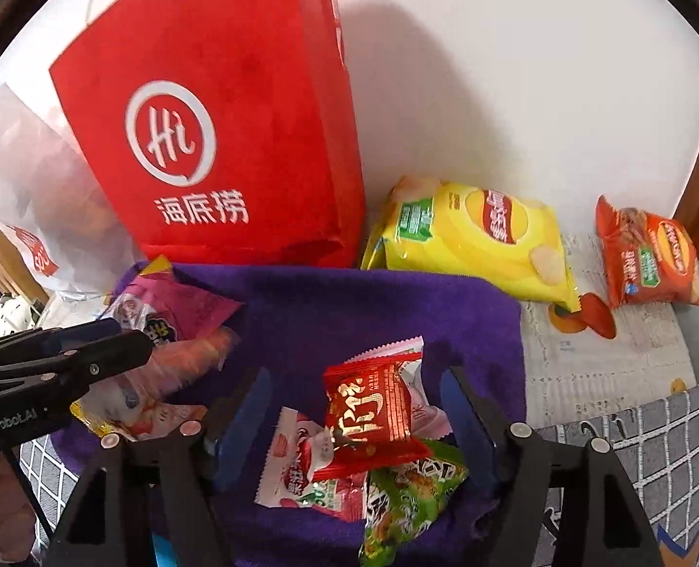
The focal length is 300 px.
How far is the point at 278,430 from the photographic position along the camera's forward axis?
0.166 meters

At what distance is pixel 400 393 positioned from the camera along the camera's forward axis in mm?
129

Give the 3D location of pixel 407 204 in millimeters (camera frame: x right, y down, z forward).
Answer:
(48, -65, 237)

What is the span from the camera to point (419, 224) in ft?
0.733

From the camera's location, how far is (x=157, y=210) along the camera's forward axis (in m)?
0.211

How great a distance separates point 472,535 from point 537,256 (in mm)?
208

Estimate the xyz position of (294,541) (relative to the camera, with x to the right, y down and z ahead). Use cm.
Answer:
(-3.4, 15.3, 12.4)

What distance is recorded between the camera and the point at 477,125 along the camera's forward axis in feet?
0.766

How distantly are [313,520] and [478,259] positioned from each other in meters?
0.212

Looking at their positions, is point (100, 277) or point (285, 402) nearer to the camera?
point (285, 402)

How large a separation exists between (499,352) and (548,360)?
0.205 ft

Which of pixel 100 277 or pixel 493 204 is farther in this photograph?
pixel 100 277

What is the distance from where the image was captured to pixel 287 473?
0.138 metres

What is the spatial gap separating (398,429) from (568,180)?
311 mm

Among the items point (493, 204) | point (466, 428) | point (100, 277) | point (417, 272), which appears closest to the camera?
point (466, 428)

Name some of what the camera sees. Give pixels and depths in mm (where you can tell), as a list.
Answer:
- yellow chip bag (475, 240): 216 mm
- red packet (369, 409): 126 mm
- purple cloth (350, 303): 219 mm
- orange packet (649, 259)

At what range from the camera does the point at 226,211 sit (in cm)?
20.0

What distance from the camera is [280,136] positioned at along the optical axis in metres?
0.149
